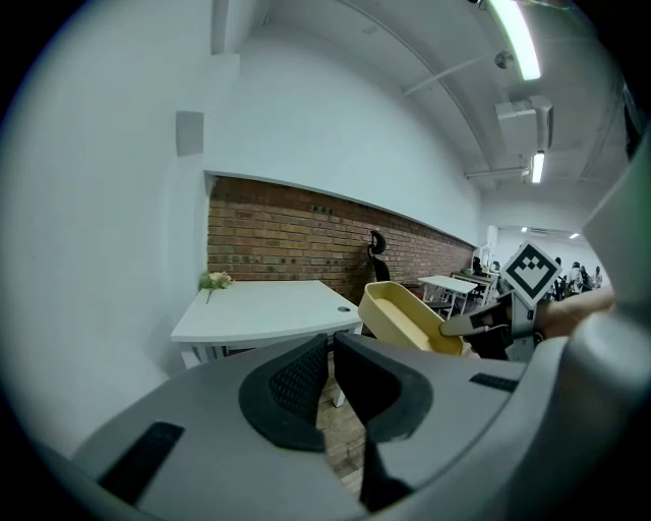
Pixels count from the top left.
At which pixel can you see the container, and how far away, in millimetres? (406, 317), 256 millimetres
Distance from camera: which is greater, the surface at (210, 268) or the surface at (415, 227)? the surface at (415, 227)
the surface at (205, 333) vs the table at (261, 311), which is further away the table at (261, 311)
